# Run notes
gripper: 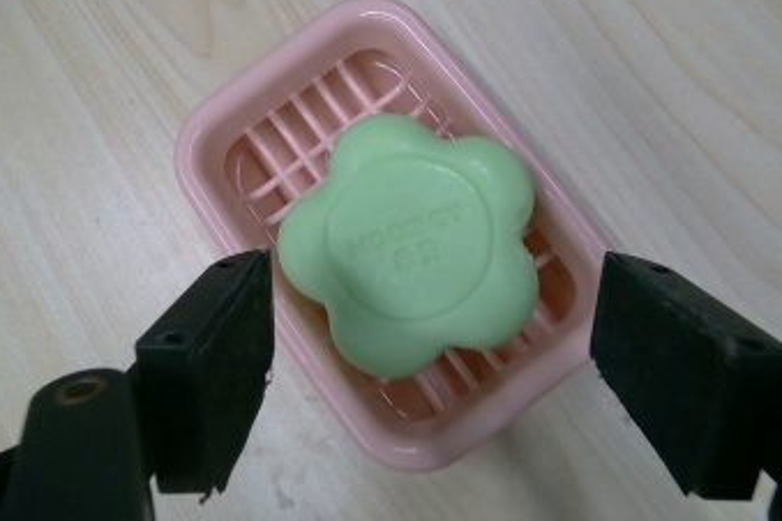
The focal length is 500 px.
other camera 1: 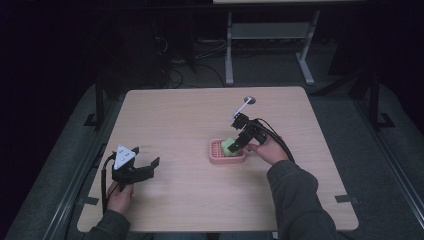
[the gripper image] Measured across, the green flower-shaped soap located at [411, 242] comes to 62 mm.
